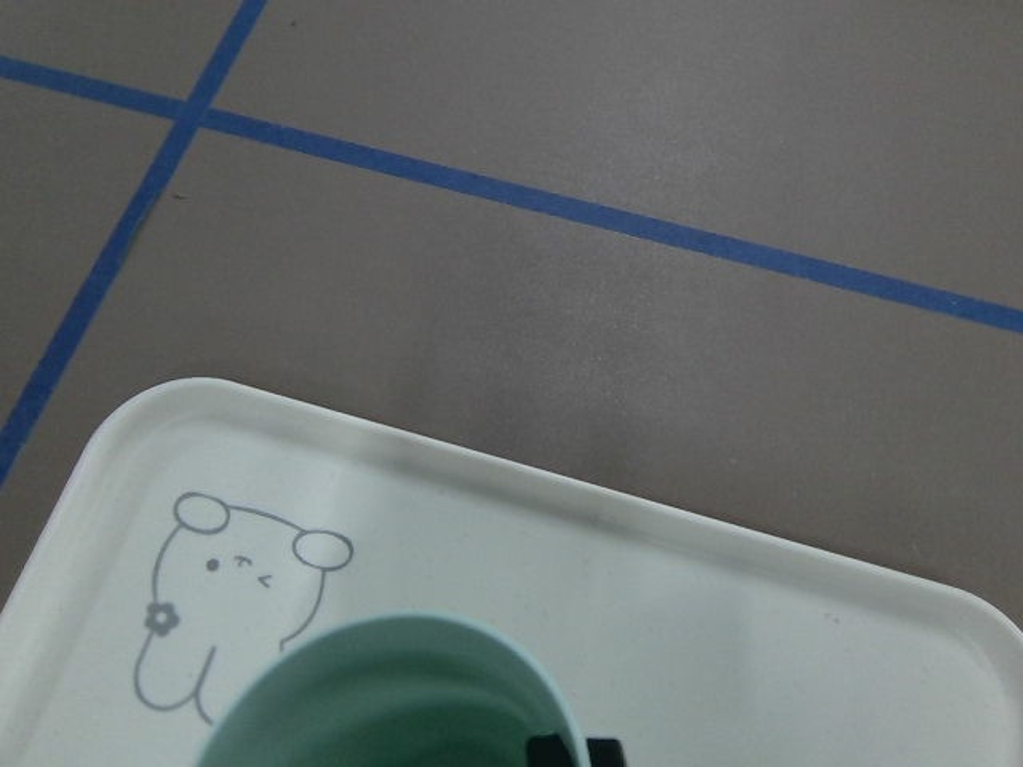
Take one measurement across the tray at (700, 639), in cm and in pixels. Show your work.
Physical span ~ 27.5 cm
Edge pixels: (24, 572), (897, 572)
Span in the image = 897 - 24 = 873 px
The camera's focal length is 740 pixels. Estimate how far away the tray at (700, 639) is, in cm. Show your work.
Distance = focal length * physical span / span in the image = 740 * 27.5 / 873 = 23.3 cm
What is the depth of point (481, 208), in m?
0.289
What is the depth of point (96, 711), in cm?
21.7
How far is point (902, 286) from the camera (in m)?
0.284
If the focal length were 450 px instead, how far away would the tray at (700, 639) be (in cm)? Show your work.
Distance = focal length * physical span / span in the image = 450 * 27.5 / 873 = 14.2 cm
